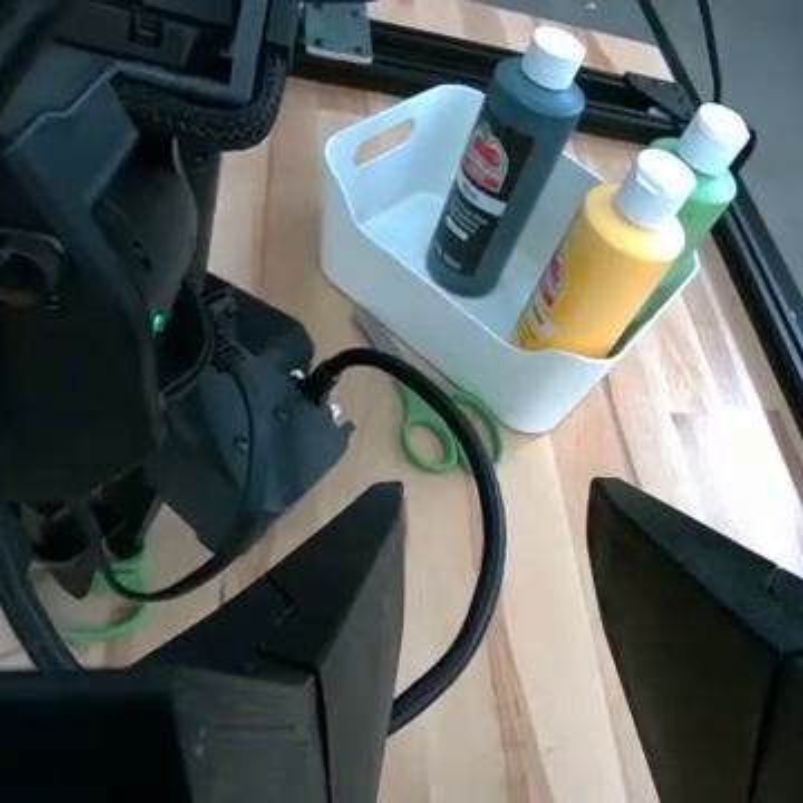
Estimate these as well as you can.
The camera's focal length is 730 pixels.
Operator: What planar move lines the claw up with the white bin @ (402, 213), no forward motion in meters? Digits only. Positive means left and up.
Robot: +0.038, +0.002
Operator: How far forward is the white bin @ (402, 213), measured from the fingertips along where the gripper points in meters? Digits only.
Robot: 0.403
